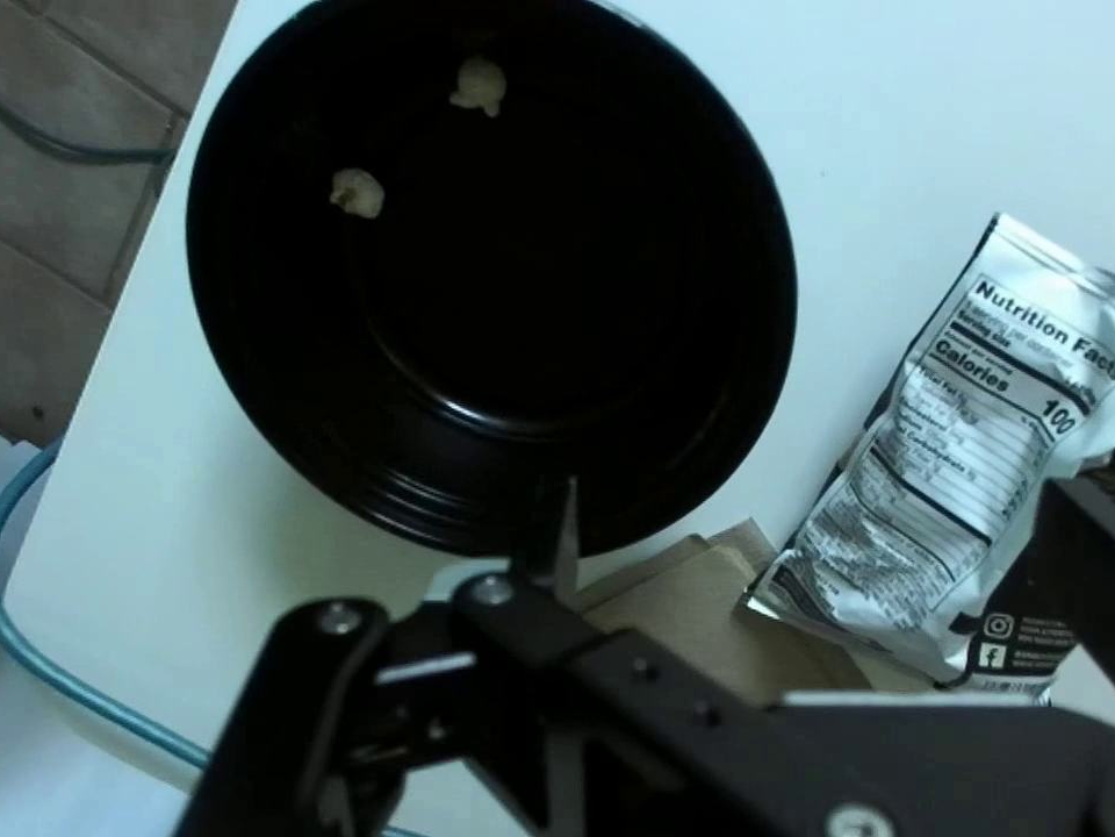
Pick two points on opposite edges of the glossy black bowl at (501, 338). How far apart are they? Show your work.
Actual size ≈ 17.8 cm
Opposite edges: (192, 277), (795, 277)
Size in the image = 795 - 192 = 603 px
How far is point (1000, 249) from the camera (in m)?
0.247
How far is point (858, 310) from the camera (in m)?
0.293
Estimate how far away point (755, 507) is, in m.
0.334
